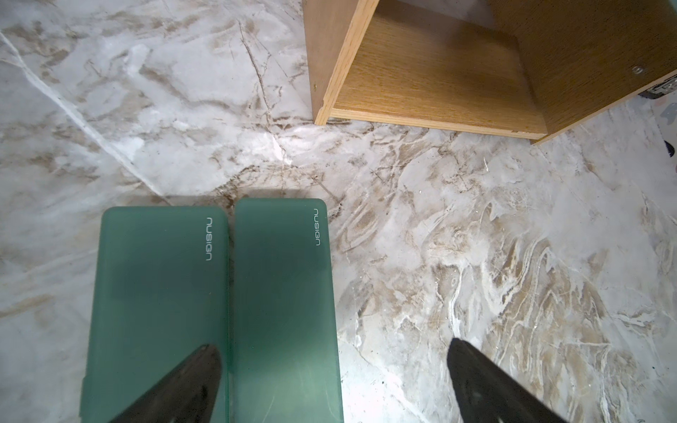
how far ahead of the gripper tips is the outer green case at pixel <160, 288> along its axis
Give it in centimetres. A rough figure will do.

5 cm

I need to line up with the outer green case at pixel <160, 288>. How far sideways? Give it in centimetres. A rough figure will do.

10 cm to the left

